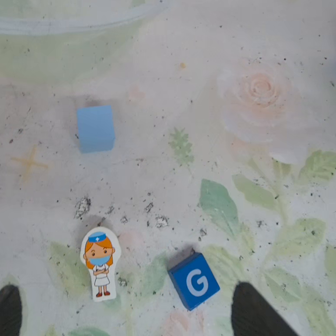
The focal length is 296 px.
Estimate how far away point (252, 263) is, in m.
0.259
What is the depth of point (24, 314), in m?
0.226
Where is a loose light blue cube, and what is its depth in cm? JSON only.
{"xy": [95, 129], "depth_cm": 24.6}
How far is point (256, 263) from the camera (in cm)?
25.9
